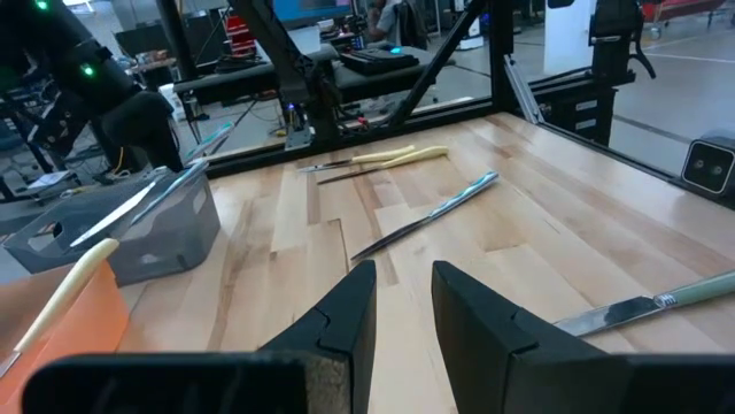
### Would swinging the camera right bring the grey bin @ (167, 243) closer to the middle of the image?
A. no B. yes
A

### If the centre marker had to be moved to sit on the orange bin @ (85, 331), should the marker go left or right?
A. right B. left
B

